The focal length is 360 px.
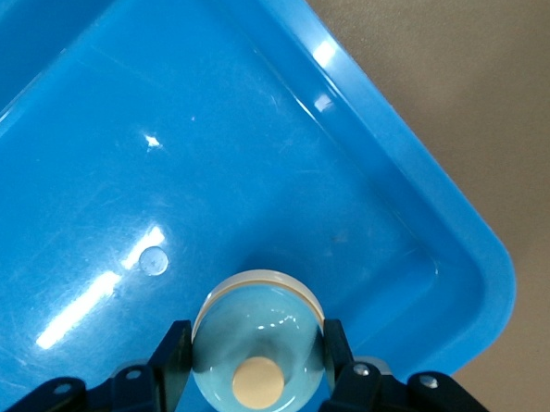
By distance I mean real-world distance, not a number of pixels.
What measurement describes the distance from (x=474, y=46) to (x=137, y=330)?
9.12 inches

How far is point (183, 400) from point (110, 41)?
0.647 ft

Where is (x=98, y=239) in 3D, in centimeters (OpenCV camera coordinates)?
(-9.4, 1.8, 19.2)

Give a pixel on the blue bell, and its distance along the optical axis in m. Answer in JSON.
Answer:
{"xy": [258, 350], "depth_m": 0.134}

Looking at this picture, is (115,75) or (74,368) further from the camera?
(74,368)

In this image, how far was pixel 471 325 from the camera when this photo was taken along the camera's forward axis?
0.531 feet

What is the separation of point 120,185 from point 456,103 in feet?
0.58

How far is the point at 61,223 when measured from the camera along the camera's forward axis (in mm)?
191

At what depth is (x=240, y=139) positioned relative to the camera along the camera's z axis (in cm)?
18.3

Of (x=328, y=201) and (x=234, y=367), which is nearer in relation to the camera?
(x=234, y=367)

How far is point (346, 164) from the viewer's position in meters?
0.18

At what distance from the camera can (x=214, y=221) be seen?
18.9 centimetres

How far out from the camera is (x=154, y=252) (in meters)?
0.19

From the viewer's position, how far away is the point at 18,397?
8.04 inches

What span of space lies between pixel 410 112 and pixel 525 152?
64 mm

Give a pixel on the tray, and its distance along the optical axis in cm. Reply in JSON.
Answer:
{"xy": [259, 148], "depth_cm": 18.3}

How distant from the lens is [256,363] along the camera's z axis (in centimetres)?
13.0

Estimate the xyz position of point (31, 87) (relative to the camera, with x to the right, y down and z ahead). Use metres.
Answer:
(-0.123, -0.060, 0.182)

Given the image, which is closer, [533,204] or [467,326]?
[467,326]
